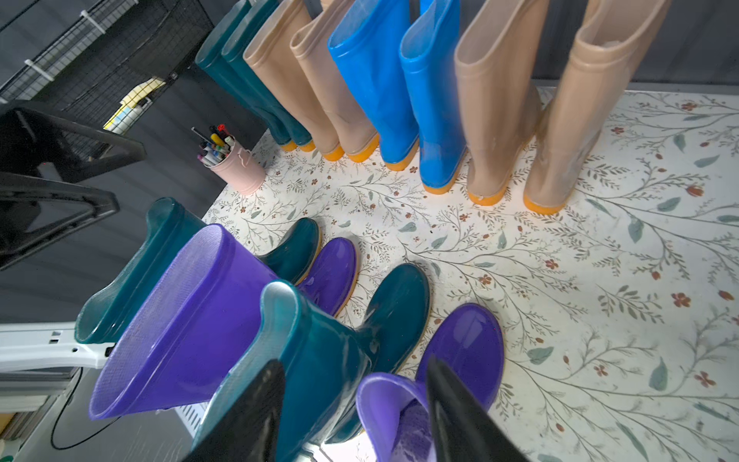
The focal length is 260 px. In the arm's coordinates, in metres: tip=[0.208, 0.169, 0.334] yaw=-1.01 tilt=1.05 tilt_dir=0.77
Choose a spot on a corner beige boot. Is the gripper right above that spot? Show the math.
Corner beige boot: at (614, 37)
Going straight down, the gripper lands at: (386, 380)
Offset right in the picture ≈ 0.179 m
Offset up in the picture ≈ 0.202 m
Picture right, in the arm's axes = (cos(yaw), sin(yaw)) = (cos(-1.01), sin(-1.01)) = (0.532, -0.847)
Picture up, in the arm's axes = (-sin(yaw), cos(yaw)) = (0.847, 0.532)
Move = offset right * picture right + offset up * picture up = 0.179 * (0.532, -0.847) + 0.202 * (0.847, 0.532) = (0.266, -0.044) m
Goal = tip + move = (0.208, 0.169) + (0.266, -0.044) = (0.474, 0.125) m
Distance to move = sqrt(0.266^2 + (-0.044)^2) = 0.270 m
Lined up (within 0.02 m)? 0.270 >= 0.02, so no
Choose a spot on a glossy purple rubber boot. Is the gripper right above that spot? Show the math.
Glossy purple rubber boot: at (327, 286)
Going straight down, the gripper lands at: (386, 380)
Offset right in the picture ≈ -0.162 m
Offset up in the picture ≈ 0.147 m
Picture right, in the arm's axes = (cos(yaw), sin(yaw)) = (cos(-1.01), sin(-1.01)) = (0.532, -0.847)
Picture up, in the arm's axes = (-sin(yaw), cos(yaw)) = (0.847, 0.532)
Move = offset right * picture right + offset up * picture up = -0.162 * (0.532, -0.847) + 0.147 * (0.847, 0.532) = (0.038, 0.215) m
Goal = tip + move = (0.208, 0.169) + (0.038, 0.215) = (0.246, 0.384) m
Distance to move = sqrt(0.038^2 + 0.215^2) = 0.218 m
Lined up (within 0.02 m)? 0.218 >= 0.02, so no
